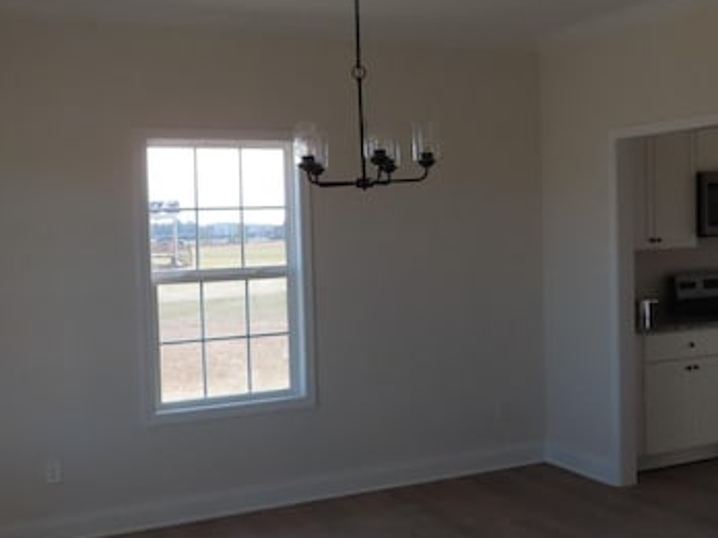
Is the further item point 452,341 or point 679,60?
point 452,341

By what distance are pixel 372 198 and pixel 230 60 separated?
1.14 metres

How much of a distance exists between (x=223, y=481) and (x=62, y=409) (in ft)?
3.18

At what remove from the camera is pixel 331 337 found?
5163 mm

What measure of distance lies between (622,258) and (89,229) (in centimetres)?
295

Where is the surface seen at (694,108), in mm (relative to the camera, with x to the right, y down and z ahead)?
(1742, -836, 4497)

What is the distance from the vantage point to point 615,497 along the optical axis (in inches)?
196

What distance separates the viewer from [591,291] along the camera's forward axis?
532cm

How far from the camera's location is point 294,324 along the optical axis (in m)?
5.13

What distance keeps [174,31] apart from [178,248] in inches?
45.7

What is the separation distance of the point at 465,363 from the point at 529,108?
66.9 inches

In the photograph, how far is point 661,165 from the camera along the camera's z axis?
216 inches

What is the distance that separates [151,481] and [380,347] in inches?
59.1

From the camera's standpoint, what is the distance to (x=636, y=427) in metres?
5.29

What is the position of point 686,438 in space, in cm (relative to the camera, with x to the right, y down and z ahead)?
(206, 106, 548)

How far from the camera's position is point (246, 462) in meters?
4.99

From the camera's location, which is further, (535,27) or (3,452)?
(535,27)

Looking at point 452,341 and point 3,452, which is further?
point 452,341

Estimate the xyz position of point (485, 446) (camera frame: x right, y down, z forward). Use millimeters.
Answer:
(815, 1134, 5633)

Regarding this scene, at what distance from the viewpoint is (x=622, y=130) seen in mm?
4992

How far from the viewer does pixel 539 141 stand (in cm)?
569
